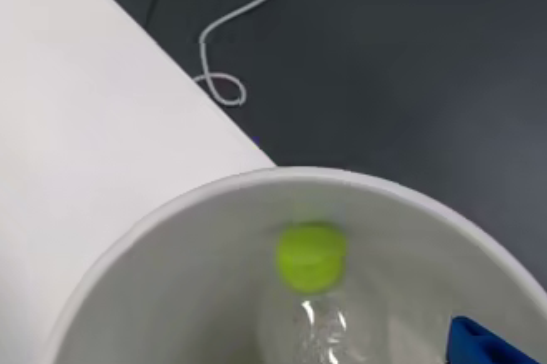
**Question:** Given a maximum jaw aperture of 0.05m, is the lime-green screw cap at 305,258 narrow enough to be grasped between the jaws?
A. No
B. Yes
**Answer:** B

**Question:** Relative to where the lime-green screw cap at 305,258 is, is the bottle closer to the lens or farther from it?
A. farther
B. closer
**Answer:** A

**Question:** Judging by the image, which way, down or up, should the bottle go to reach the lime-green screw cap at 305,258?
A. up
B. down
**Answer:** A

